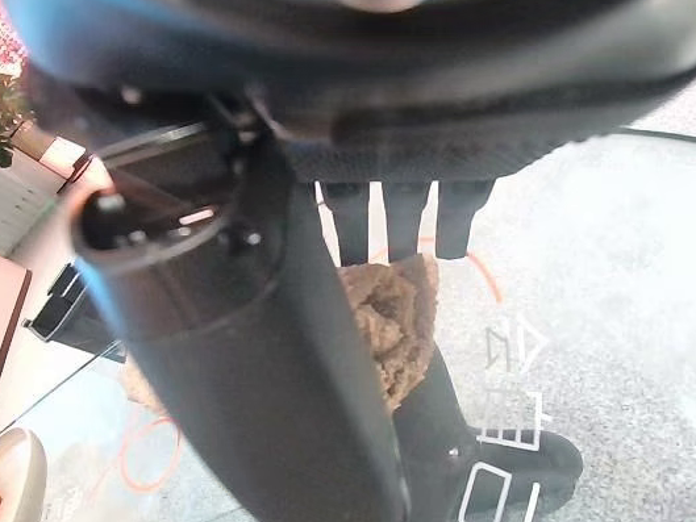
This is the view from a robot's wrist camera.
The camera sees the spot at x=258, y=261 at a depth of 54 millimetres.
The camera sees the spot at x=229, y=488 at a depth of 69 millimetres.
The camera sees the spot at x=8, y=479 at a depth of 326 millimetres.
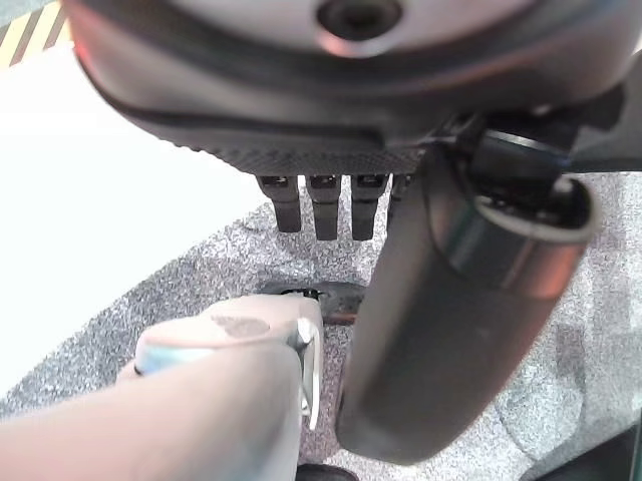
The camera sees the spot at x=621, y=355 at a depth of 556 millimetres.
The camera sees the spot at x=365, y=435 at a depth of 99 millimetres.
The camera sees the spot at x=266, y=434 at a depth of 110 millimetres.
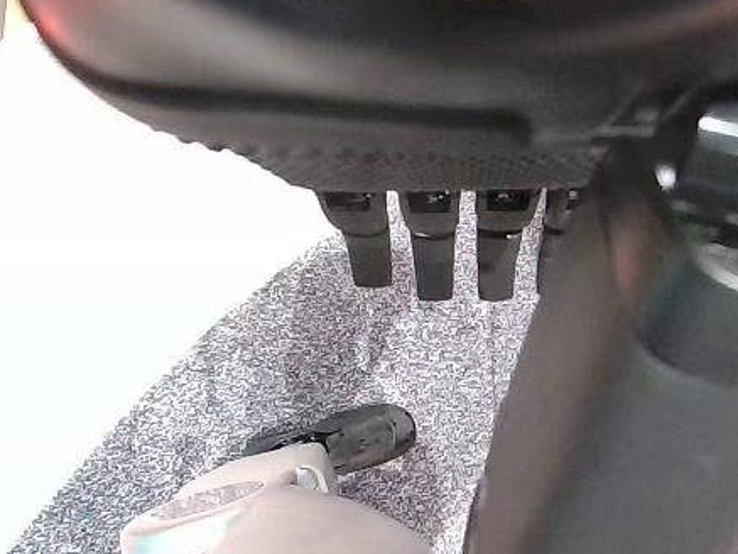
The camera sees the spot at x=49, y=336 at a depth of 593 millimetres.
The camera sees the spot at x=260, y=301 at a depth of 609 millimetres.
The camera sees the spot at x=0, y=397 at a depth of 579 millimetres.
